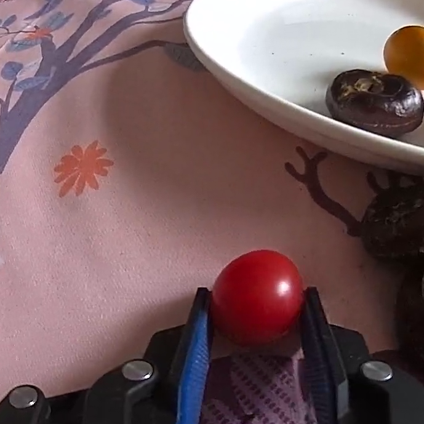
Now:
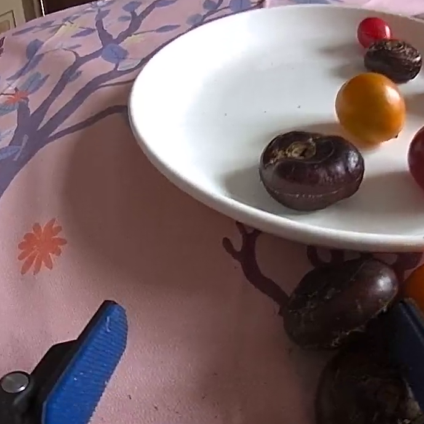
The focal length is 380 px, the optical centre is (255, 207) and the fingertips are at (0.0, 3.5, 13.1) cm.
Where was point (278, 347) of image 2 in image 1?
[350, 264]
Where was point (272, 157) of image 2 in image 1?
[343, 90]
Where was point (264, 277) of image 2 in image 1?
[329, 199]
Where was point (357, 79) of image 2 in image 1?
[407, 29]
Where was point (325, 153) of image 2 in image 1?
[395, 88]
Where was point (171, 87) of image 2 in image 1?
[221, 22]
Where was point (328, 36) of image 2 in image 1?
out of view
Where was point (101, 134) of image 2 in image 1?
[141, 64]
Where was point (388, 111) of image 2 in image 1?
out of view
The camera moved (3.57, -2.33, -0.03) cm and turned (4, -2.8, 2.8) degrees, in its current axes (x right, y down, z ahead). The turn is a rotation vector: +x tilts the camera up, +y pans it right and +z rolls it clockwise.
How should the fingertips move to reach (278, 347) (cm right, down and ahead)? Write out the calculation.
Match in image 1: (350, 264)
Lens distortion: small
With the camera's turn undone = (350, 264) rotated by (-4, 2.8, -2.8) degrees = (375, 287)
Parallax in x = 375 - 278 = 97 px
Pixels from centre = 375 - 255 = 120 px
Depth = (focal length · move right - pixels from centre · move ahead) / parallax = (380 · 3.57 - 120 · (-0.03)) / 97 = (1356.6 - (-3.6)) / 97 = 1360.2 / 97 = 14.0 cm
Right of the camera ≈ 0.9 cm
Down from the camera ≈ 5.4 cm
From the fingertips = (right, down, depth) - fingertips = (0.9, 5.4, 14.0) - (0.0, 3.5, 13.1) = (0.9, 1.9, 0.9) cm
Between the fingers? no
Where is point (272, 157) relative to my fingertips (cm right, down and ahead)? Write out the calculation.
Match in image 1: (343, 90)
Lens distortion: small
With the camera's turn undone = (343, 90) rotated by (-4, 2.8, -2.8) degrees = (356, 113)
Parallax in x = 356 - 272 = 84 px
Pixels from centre = 356 - 255 = 101 px
Depth = (focal length · move right - pixels from centre · move ahead) / parallax = (380 · 3.57 - 101 · (-0.03)) / 84 = (1356.6 - (-3.03)) / 84 = 1359.63 / 84 = 16.2 cm
Right of the camera = (x - centre x) · depth / focal length = (272 - 255) · 16.2 / 380 = 0.7 cm
Down from the camera = (y - centre y) · depth / focal length = (157 - 207) · 16.2 / 380 = -2.1 cm
From the fingertips = (right, down, depth) - fingertips = (0.7, -2.1, 16.2) - (0.0, 3.5, 13.1) = (0.7, -5.6, 3.1) cm
Between the fingers? no
